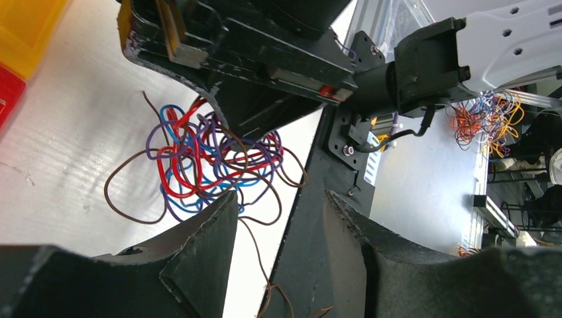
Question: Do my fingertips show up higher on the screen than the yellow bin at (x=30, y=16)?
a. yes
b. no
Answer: b.

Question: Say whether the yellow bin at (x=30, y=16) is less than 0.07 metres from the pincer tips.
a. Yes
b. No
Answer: b.

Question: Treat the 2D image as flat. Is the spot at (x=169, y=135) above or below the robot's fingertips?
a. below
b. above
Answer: b.

